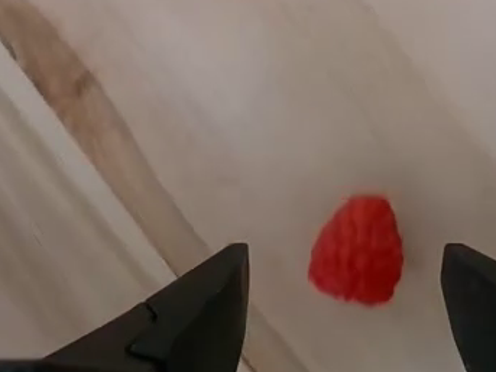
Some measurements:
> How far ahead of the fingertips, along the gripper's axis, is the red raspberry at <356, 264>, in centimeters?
about 0.7 centimeters
